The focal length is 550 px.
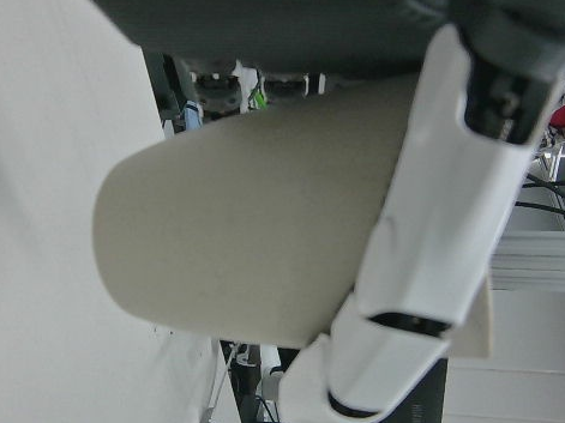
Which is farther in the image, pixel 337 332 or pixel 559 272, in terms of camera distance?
pixel 559 272

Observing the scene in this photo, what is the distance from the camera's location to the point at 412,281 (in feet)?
0.345

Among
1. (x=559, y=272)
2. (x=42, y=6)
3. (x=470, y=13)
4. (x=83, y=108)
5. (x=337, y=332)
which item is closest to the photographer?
(x=470, y=13)

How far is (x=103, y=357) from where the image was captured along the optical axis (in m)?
0.480

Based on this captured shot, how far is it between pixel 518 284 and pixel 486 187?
545mm

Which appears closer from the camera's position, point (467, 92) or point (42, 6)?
point (467, 92)

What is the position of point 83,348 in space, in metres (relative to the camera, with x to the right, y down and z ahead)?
(-0.161, 0.111, 0.449)

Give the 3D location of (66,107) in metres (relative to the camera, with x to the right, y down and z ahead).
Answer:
(-0.165, -0.080, 0.424)

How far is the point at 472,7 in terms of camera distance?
87 millimetres

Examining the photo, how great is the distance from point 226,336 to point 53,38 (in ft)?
1.104

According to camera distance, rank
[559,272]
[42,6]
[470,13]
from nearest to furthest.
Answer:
1. [470,13]
2. [42,6]
3. [559,272]

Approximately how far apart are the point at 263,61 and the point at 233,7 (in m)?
0.017

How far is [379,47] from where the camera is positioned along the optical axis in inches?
4.33

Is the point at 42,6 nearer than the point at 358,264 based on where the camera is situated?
No

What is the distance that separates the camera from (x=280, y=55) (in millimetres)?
114

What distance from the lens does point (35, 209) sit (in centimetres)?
39.0

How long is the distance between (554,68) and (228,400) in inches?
32.25

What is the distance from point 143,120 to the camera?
0.550 meters

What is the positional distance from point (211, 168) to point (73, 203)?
0.321 metres

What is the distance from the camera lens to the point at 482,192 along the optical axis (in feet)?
0.311

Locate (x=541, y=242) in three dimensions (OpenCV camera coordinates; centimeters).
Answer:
(26.8, 3.2, 57.4)

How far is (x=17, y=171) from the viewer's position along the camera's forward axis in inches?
14.63

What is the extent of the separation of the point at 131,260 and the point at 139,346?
1.385 feet
